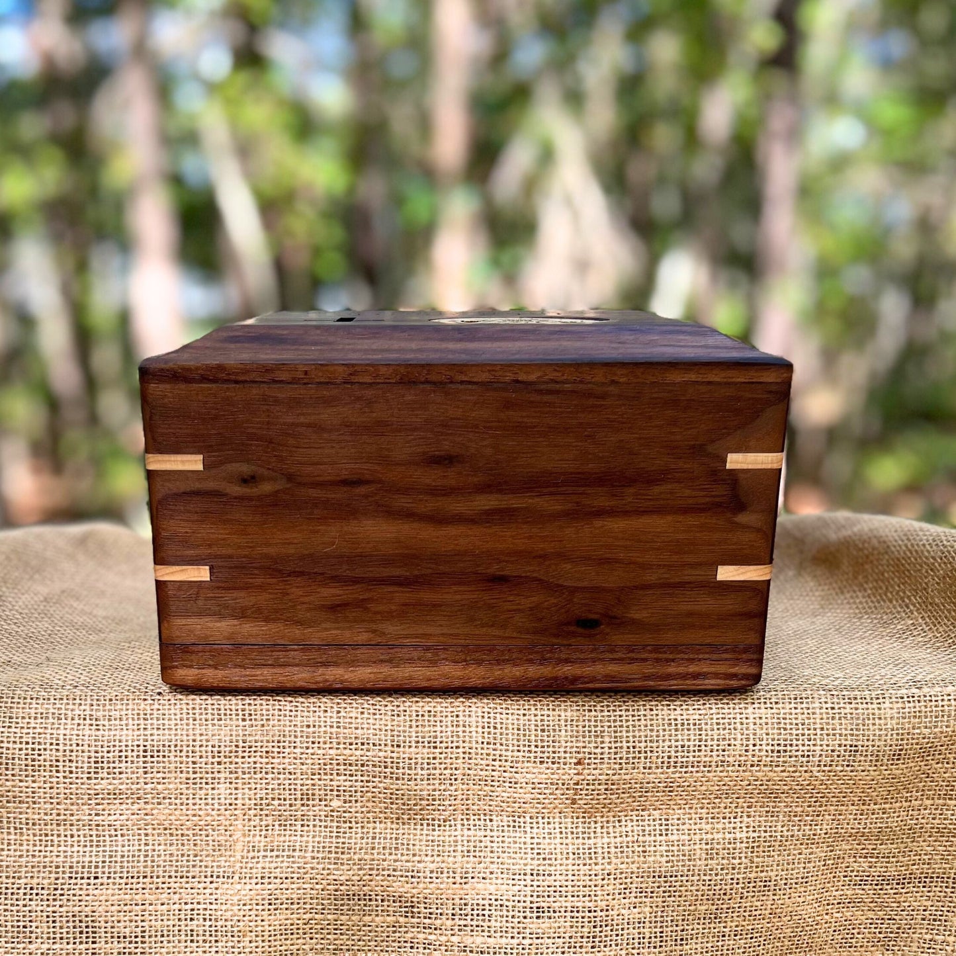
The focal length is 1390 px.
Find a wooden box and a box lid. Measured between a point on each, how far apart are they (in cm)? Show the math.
Wooden box: pixel (466, 503), depth ≈ 37.4 cm
Box lid: pixel (464, 348), depth ≈ 38.1 cm
Offset across the image ≈ 4.2 cm
Depth offset = 38.1 − 37.4 = 0.7 cm
Distance = √(offset across the image² + depth offset²) = √(4.2² + 0.7²) = 4.3 cm
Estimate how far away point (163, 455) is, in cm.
36.7
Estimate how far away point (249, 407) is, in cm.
36.6
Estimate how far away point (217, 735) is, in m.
0.382
